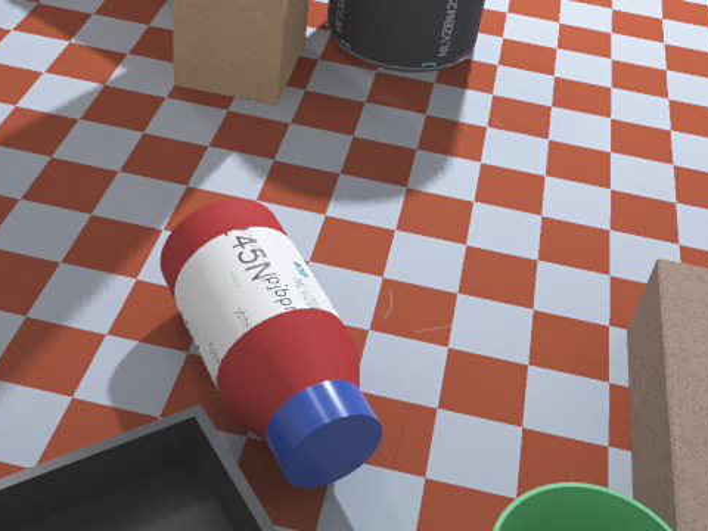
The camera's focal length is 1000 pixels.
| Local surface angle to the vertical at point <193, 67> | 0° |
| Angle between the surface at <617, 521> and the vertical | 0° |
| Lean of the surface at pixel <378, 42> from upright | 0° |
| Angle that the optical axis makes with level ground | 42° |
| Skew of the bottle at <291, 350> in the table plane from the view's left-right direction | 64° |
